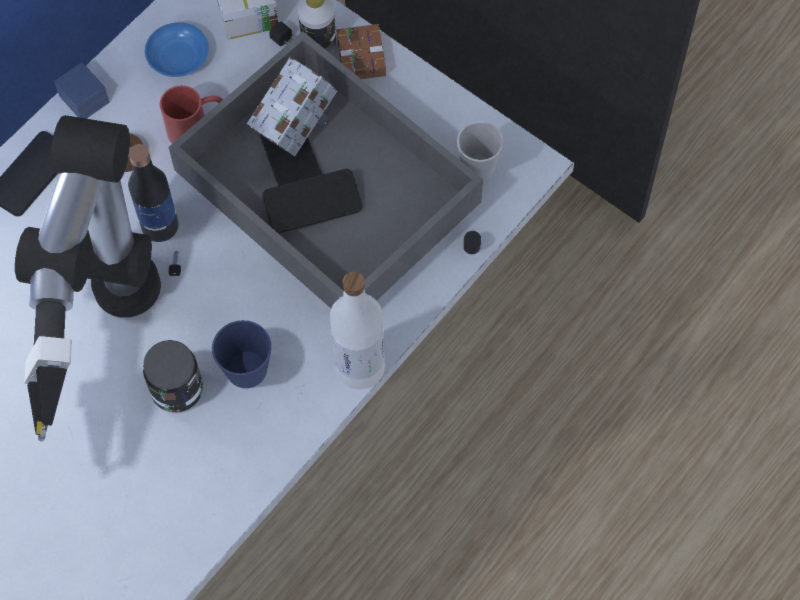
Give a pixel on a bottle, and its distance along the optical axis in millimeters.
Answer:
[151, 196], 2625 millimeters

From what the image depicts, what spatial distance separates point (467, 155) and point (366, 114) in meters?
0.184

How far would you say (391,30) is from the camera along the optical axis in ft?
11.702

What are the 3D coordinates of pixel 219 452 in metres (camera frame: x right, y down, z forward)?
(-0.271, 0.229, 2.603)

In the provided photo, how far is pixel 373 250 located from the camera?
2741 mm

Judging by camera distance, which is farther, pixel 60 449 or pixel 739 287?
pixel 739 287

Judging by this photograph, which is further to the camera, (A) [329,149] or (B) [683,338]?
(B) [683,338]

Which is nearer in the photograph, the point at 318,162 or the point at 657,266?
the point at 318,162

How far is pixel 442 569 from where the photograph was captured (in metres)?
3.168

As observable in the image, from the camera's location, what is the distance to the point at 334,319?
247.6cm

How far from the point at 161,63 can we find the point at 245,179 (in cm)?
26.5

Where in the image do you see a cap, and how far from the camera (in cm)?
(472, 242), 271.5 cm

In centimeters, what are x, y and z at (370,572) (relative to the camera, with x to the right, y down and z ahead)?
(-5.4, 49.8, 316.7)

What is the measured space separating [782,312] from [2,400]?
1.545 metres

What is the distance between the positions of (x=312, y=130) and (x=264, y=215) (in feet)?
0.567

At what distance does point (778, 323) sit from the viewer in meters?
3.370

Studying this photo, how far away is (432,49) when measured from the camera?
3507 mm

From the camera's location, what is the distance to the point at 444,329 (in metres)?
3.371

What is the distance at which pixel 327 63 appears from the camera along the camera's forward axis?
2816 mm
